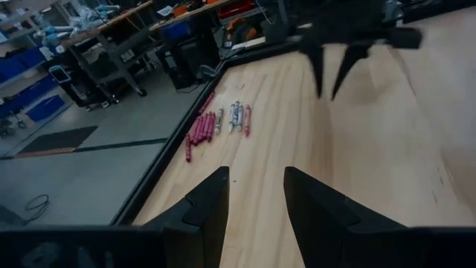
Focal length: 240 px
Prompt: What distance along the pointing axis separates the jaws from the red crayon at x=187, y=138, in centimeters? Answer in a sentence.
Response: To be level with the red crayon at x=187, y=138, the gripper must still advance 33.2 cm.

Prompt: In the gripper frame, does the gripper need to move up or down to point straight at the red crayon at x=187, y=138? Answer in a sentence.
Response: To aim directly at the red crayon at x=187, y=138, the end effector must shift, in its own frame, down.

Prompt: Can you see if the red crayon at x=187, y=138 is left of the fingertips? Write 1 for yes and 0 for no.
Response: 1

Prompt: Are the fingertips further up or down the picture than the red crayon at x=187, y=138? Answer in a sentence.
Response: In the picture, the fingertips appear further down.

